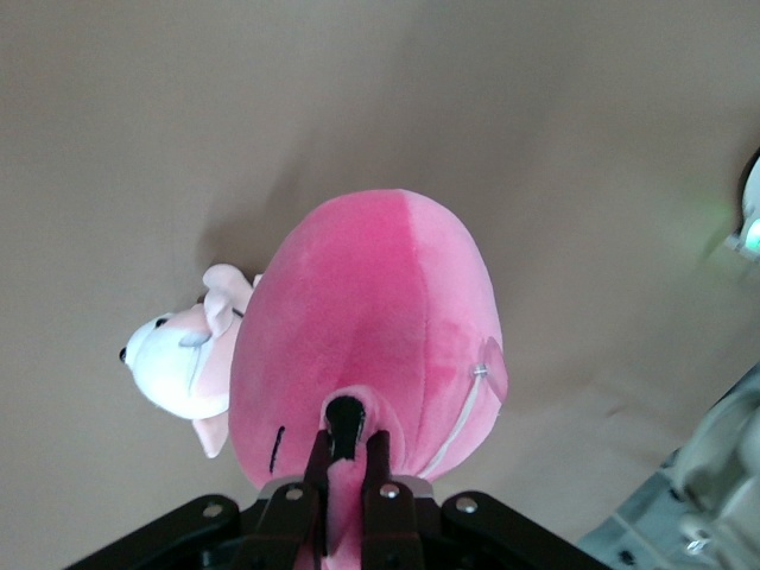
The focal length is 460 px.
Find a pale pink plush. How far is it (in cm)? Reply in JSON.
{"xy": [373, 308], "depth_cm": 21.1}
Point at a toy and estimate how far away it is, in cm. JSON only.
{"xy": [178, 355], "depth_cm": 38.5}
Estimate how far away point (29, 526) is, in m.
0.686
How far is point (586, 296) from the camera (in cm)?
59.1
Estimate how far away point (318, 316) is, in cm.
21.1
